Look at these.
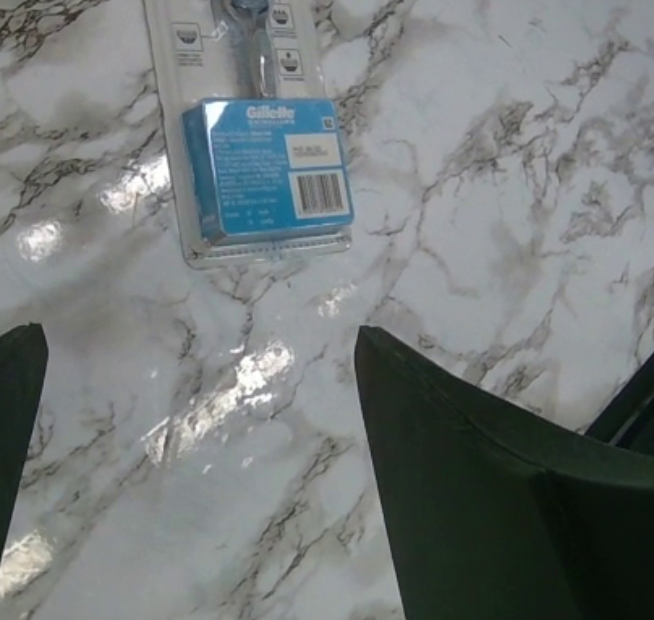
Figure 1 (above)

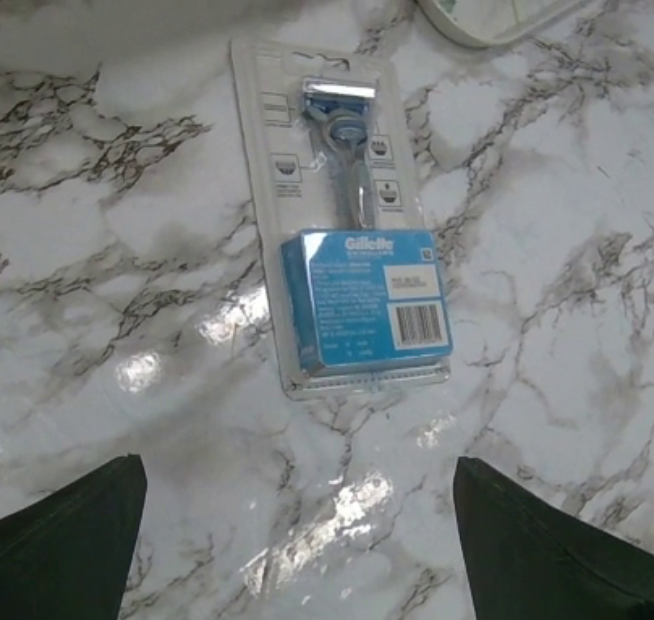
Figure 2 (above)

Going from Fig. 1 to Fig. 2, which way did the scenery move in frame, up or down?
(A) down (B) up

(A)

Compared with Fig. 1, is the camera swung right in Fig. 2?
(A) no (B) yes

(A)

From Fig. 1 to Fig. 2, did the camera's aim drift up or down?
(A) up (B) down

(A)

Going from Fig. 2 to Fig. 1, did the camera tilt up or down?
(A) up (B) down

(B)

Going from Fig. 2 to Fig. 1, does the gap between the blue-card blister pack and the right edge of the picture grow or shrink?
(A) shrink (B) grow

(B)

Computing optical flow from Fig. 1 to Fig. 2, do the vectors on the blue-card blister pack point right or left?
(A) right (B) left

(A)

